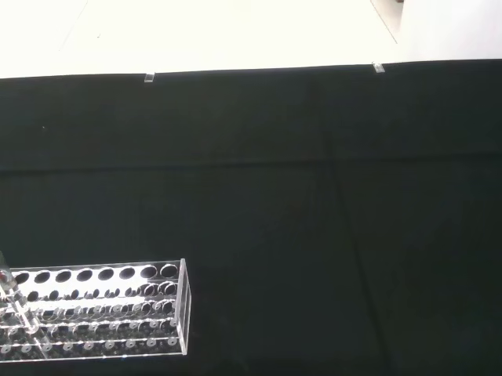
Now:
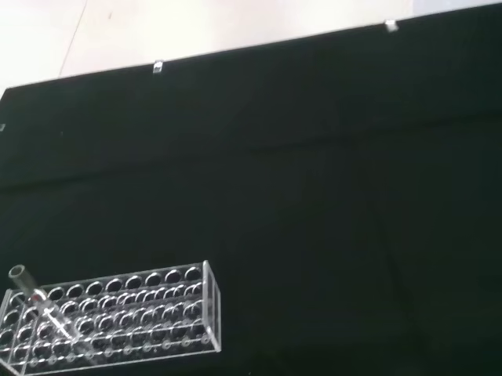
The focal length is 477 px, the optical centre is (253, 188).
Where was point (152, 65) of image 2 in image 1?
[144, 75]
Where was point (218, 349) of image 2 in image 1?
[184, 352]
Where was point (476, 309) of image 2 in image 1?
[446, 335]
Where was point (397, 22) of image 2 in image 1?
[383, 65]
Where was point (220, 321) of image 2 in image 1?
[189, 324]
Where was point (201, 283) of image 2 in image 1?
[176, 281]
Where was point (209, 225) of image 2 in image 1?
[186, 230]
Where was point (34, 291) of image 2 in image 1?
[1, 270]
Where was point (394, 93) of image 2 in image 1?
[377, 128]
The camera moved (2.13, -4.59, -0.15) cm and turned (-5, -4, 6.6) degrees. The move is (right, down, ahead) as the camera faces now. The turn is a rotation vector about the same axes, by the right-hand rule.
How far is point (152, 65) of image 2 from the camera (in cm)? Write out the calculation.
Match in image 1: (144, 75)
Lens distortion: small
Corrected for the turn = (144, 75) rotated by (5, 4, -6.6) degrees = (162, 44)
Parallax in y = 44 - 65 = -21 px
Pixels from centre = 44 - 188 = -144 px
Depth = (focal length * move down - pixels from centre * move ahead) / parallax = (477 * (-4.59) - (-144) * (-0.15)) / (-21) = (-2189.43 - 21.6) / (-21) = -2211.03 / (-21) = 105.3 cm
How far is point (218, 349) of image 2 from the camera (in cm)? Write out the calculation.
Match in image 1: (184, 352)
Lens distortion: small
Corrected for the turn = (184, 352) rotated by (5, 4, -6.6) degrees = (235, 311)
Parallax in y = 311 - 349 = -38 px
Pixels from centre = 311 - 188 = 123 px
Depth = (focal length * move down - pixels from centre * move ahead) / parallax = (477 * (-4.59) - 123 * (-0.15)) / (-38) = (-2189.43 - (-18.45)) / (-38) = -2170.98 / (-38) = 57.1 cm
